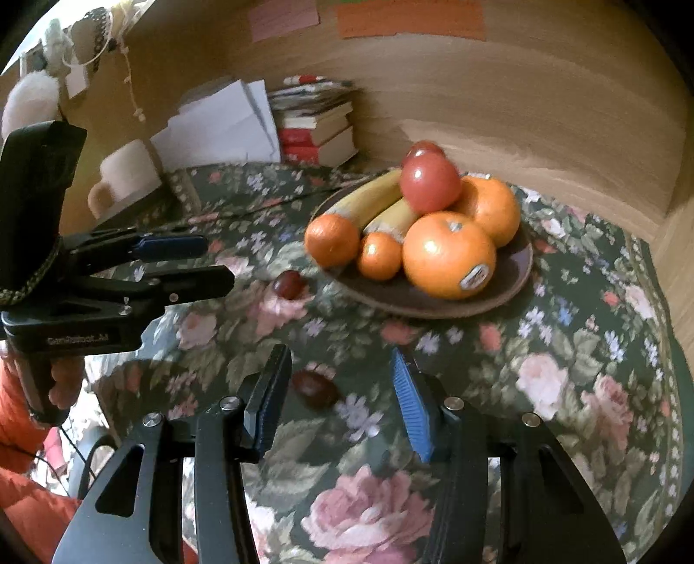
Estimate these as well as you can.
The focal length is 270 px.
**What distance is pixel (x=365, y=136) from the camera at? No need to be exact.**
38 cm

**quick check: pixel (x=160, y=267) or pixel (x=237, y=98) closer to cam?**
pixel (x=160, y=267)

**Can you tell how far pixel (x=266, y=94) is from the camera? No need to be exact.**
28 cm

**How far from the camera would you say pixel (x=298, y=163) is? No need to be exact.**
35 cm

